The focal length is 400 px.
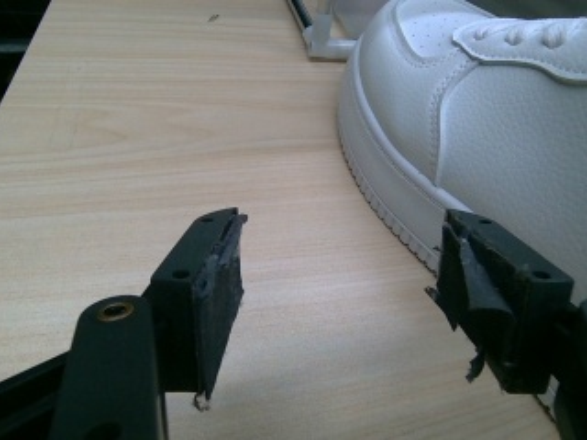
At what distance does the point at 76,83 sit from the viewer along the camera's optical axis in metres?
0.216

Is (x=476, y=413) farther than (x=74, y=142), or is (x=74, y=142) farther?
(x=74, y=142)

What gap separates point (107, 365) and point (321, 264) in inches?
4.00

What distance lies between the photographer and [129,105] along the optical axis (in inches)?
8.17

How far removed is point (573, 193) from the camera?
4.06 inches

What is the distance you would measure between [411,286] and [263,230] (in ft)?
0.201

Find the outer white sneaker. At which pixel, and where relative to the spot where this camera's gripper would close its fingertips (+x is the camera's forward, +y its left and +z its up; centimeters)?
[545,149], offset (-0.2, -5.8, 2.7)

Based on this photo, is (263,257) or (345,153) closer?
(263,257)

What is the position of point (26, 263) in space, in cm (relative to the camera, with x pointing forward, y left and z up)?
(13.7, 9.0, -1.5)

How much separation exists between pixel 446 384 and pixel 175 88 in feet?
0.647

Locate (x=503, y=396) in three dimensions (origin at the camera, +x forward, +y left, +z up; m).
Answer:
(0.122, -0.066, -0.056)

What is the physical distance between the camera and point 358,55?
0.659ft

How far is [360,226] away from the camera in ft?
0.546

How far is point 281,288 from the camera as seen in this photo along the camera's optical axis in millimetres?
141

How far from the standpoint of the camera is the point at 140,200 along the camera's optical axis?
6.41 inches

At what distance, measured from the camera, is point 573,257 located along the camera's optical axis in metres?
0.104

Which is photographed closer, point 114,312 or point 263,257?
point 114,312

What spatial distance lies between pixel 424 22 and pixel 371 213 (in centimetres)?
9.1
